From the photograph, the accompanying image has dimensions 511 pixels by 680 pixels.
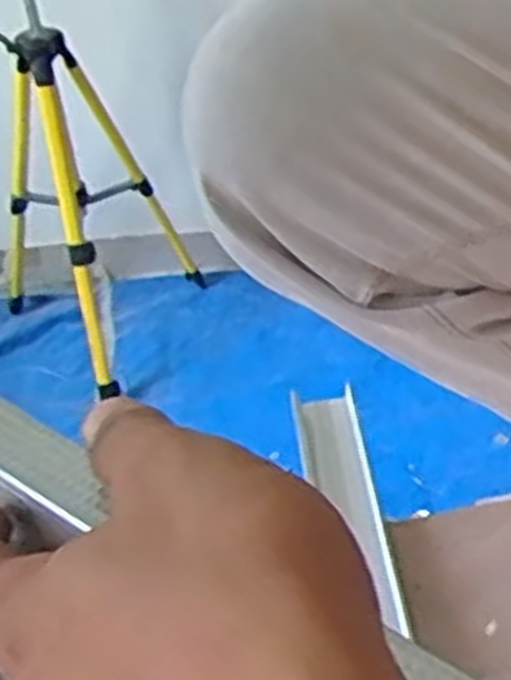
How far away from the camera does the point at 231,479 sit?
0.196 meters

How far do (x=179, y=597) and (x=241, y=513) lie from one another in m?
0.018

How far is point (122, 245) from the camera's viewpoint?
2.040 m

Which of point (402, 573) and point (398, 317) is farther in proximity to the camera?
point (402, 573)

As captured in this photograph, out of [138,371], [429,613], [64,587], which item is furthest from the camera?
[138,371]

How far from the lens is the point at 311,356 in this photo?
76.23 inches

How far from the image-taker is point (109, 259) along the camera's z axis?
2.046 metres

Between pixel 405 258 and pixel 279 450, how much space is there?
1.427 meters

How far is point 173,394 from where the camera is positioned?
190.1 cm

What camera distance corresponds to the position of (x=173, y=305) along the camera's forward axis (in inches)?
81.94

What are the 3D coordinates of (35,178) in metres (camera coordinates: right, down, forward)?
(-0.400, -0.299, 1.901)

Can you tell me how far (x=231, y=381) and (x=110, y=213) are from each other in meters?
0.391

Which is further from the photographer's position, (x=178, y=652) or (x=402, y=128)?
(x=402, y=128)

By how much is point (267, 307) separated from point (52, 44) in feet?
2.155

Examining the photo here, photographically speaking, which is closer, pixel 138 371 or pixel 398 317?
pixel 398 317

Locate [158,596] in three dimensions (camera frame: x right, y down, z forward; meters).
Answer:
(-0.017, 0.046, 0.187)

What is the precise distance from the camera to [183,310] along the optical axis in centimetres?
205.4

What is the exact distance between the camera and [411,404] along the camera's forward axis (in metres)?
1.818

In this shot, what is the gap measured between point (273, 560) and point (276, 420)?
65.50 inches

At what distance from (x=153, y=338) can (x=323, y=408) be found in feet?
3.891

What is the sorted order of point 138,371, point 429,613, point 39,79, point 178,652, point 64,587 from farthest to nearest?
point 138,371 > point 39,79 > point 429,613 > point 64,587 > point 178,652

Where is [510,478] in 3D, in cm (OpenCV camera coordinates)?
(42.7, 23.3, 168.0)

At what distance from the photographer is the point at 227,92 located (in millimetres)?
366
